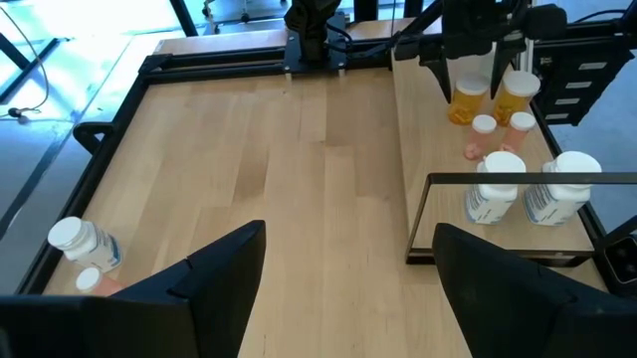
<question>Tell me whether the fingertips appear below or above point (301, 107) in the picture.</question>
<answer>Below.</answer>
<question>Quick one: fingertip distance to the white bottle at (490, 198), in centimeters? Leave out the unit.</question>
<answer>29</answer>
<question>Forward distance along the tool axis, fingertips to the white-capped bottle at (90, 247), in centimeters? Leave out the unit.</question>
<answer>25</answer>
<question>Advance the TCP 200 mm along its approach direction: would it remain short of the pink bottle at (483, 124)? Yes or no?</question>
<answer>Yes.</answer>
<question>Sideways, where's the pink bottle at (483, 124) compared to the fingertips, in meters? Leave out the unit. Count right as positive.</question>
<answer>+0.19</answer>
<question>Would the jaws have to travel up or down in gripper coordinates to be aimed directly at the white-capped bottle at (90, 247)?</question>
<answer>down</answer>
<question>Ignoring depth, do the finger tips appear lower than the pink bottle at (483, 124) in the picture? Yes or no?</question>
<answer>Yes.</answer>
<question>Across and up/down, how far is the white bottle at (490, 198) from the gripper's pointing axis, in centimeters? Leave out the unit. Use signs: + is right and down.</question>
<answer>[+17, +8]</answer>
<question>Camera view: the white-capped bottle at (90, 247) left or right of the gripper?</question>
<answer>left</answer>
